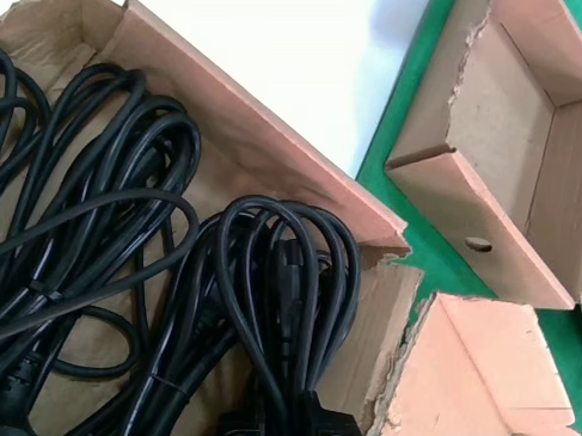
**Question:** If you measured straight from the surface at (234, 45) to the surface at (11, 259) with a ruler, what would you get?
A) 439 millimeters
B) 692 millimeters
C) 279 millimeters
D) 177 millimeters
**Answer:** D

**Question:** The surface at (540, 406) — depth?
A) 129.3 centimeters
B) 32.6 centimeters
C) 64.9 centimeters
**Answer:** B

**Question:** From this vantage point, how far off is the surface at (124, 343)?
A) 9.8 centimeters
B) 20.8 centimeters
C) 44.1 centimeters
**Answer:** B

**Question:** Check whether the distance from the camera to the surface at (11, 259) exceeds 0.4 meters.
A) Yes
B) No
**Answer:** B

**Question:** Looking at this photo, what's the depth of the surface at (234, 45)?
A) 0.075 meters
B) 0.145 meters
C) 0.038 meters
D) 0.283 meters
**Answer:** D

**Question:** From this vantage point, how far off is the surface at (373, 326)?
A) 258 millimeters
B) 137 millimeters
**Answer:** A

